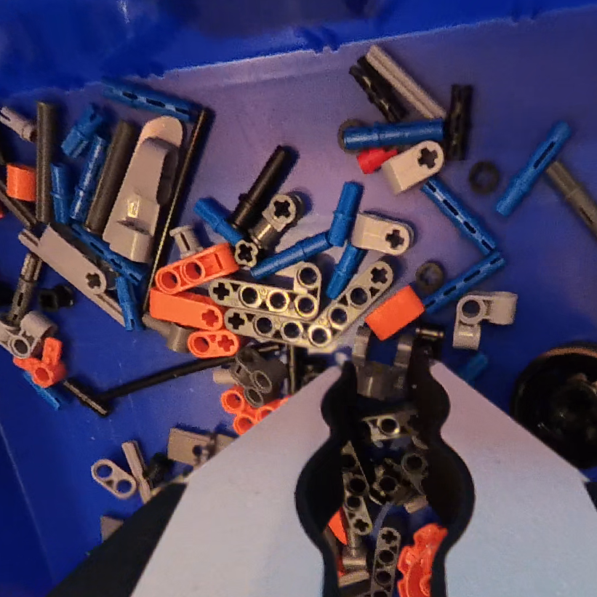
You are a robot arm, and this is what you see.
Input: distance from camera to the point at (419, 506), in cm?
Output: 16.7
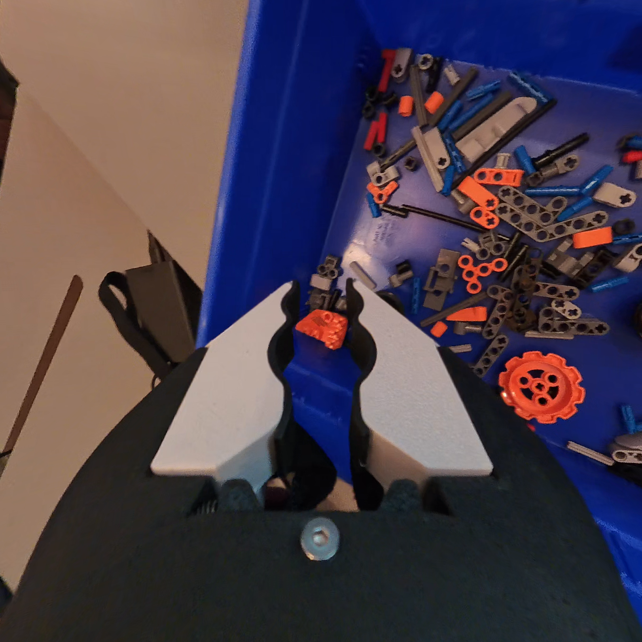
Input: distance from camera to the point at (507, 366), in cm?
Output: 19.1
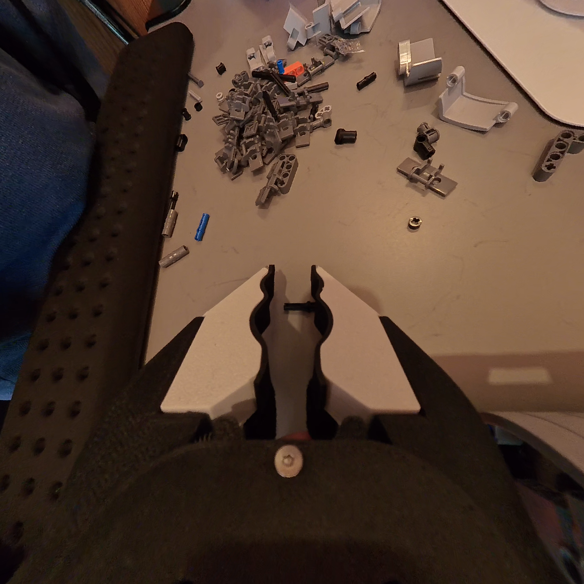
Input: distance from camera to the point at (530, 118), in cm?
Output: 15.8
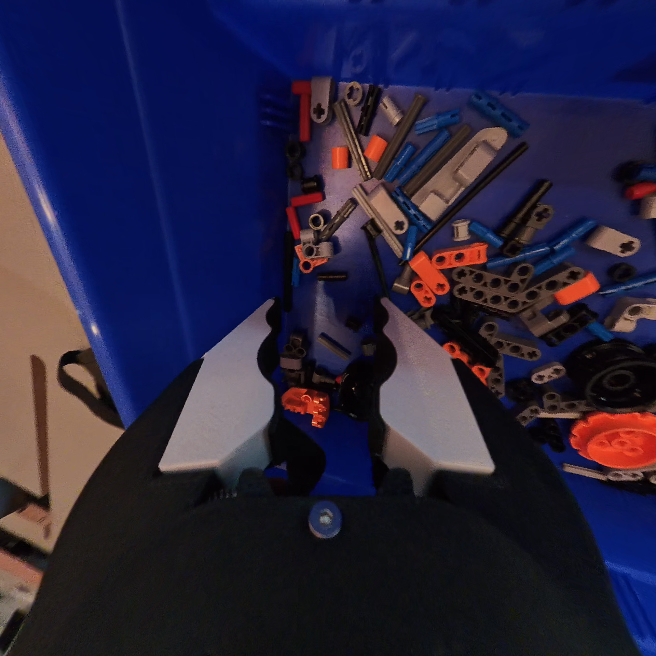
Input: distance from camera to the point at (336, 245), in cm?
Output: 14.4
